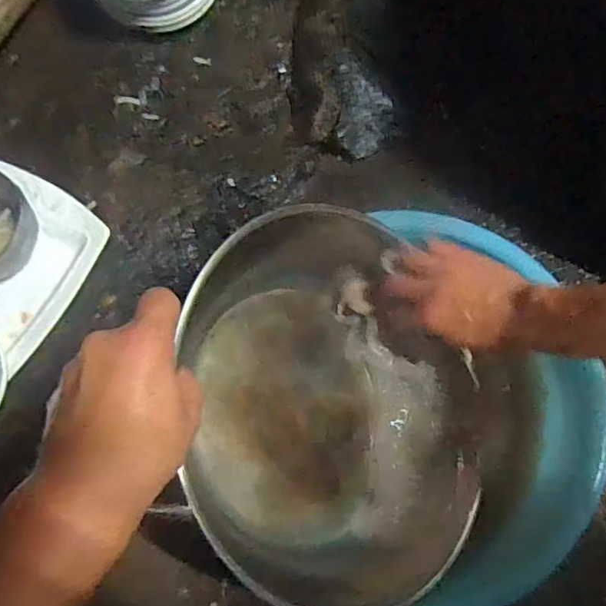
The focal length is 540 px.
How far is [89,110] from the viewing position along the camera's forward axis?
0.682m

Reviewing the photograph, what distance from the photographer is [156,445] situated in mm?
284

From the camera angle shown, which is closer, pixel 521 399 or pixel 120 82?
pixel 521 399

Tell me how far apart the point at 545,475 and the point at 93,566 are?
1.358 feet

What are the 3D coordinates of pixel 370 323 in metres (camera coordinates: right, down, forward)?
(0.074, 0.024, 0.578)

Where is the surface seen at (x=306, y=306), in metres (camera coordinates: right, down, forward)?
(0.005, 0.006, 0.565)

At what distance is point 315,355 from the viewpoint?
559 mm

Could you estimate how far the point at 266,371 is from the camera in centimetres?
51.7

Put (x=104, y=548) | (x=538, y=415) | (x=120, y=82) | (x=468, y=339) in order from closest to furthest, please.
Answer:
(x=104, y=548)
(x=468, y=339)
(x=538, y=415)
(x=120, y=82)

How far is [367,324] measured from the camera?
0.578 metres

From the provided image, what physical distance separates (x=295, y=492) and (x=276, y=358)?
0.129 metres

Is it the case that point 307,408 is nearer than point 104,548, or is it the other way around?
point 104,548

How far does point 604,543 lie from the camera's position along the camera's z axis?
49.7 cm

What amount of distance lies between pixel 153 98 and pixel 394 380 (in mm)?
447

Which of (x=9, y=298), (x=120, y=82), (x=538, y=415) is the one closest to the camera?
(x=538, y=415)

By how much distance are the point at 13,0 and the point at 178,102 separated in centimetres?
21.5

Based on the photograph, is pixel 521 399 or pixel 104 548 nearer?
pixel 104 548

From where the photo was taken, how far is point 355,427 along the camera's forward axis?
0.551m

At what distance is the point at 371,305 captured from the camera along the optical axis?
0.567 m

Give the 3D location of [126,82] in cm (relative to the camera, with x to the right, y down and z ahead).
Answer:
(-20.6, -25.8, 70.4)

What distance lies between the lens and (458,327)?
1.567ft

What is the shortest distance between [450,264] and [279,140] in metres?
0.311

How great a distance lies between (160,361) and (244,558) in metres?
0.223
